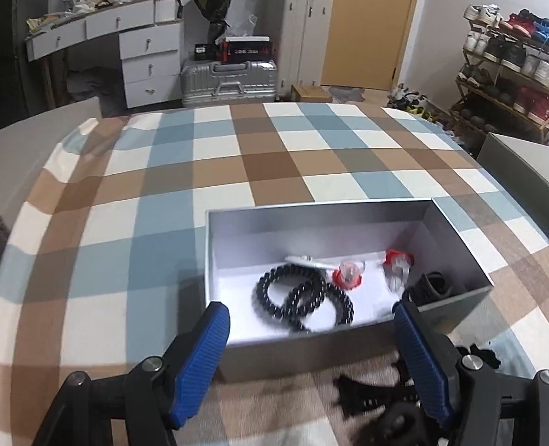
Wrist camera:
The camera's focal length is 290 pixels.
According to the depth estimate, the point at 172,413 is 58mm from the camera.
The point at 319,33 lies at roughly 1345mm from the camera.
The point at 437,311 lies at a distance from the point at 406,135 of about 407mm.
